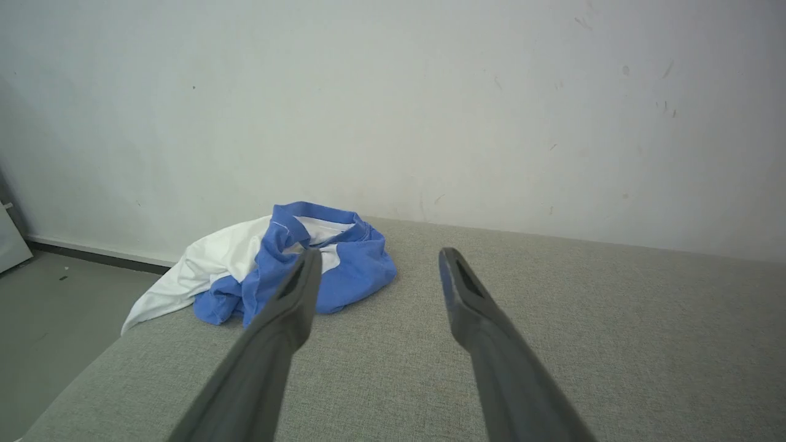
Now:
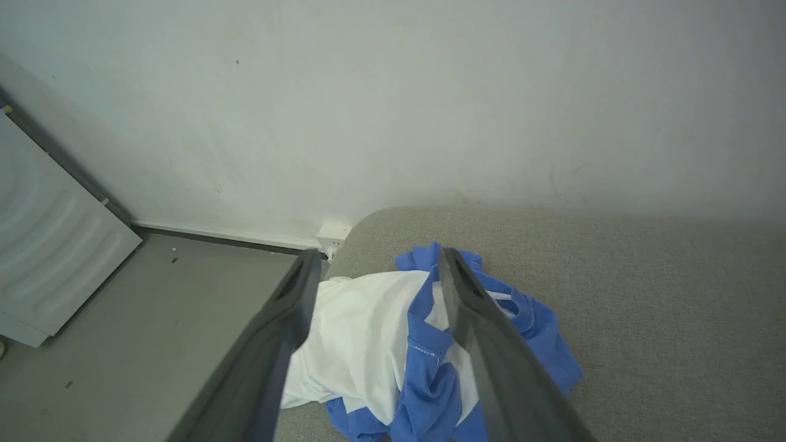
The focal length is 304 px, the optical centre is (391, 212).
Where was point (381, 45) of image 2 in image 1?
[305, 86]
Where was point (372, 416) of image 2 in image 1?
[231, 278]
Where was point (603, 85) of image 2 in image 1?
[445, 129]
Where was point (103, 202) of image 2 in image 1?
[6, 206]
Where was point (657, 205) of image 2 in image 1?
[494, 225]
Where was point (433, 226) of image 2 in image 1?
hidden
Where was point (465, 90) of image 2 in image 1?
[360, 125]
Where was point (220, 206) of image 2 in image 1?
[134, 221]
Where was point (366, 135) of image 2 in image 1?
[287, 155]
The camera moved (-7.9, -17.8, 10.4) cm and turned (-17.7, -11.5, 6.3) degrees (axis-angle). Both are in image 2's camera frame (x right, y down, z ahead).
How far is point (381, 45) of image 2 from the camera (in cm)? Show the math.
Match in image 1: (305, 86)
Lens distortion: small
Without the rotation = (305, 86) rotated by (17.7, 11.5, -6.3) degrees = (337, -26)
Shift in y = -26 - 45 = -71 px
Pixels from centre = -26 - 212 = -238 px
Depth = (focal length * move down - pixels from centre * move ahead) / shift = (304 * (-17.8) - (-238) * 10.4) / (-71) = (-5411.2 - (-2475.2)) / (-71) = -2936 / (-71) = 41.4 cm
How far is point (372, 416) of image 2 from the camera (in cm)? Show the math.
Match in image 1: (231, 278)
Lens distortion: small
Without the rotation = (231, 278) rotated by (17.7, 11.5, -6.3) degrees = (308, 194)
Shift in y = 194 - 416 = -222 px
Pixels from centre = 194 - 212 = -18 px
Depth = (focal length * move down - pixels from centre * move ahead) / shift = (304 * (-17.8) - (-18) * 10.4) / (-222) = (-5411.2 - (-187.2)) / (-222) = -5224 / (-222) = 23.5 cm
